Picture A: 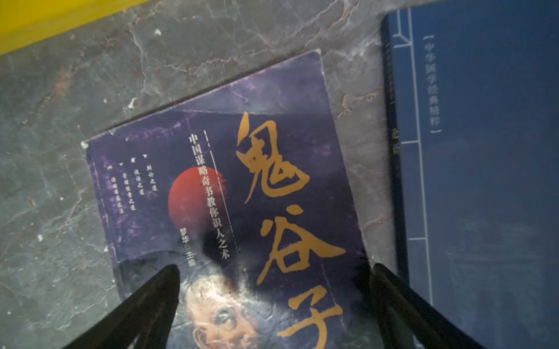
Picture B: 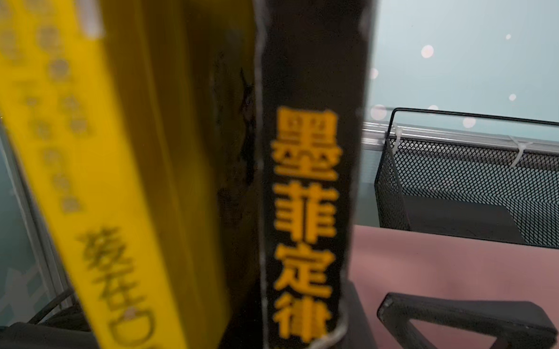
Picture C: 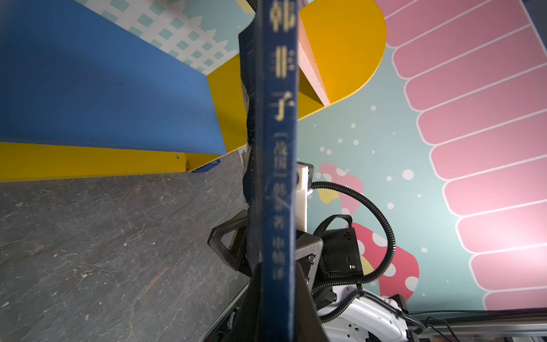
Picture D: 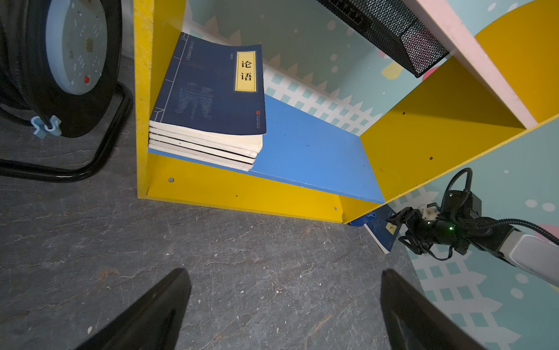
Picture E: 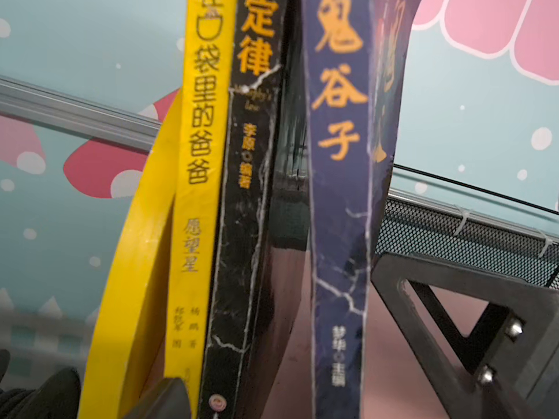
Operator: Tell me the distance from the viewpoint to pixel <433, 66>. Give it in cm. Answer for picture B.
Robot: Maybe 40.2cm.
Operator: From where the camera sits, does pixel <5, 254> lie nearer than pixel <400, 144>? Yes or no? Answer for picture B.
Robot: no
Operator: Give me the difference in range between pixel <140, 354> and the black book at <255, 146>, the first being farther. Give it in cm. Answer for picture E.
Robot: Something like 3.4cm.
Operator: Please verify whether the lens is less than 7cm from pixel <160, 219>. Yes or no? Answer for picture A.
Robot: no
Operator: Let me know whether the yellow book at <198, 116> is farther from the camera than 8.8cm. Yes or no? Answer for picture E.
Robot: yes
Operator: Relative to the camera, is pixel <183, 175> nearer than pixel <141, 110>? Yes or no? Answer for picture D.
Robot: no
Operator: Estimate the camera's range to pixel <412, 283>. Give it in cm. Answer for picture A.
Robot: That's 10.5cm.
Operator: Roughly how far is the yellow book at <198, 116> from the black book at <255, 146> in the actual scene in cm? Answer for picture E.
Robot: approx 1.8cm
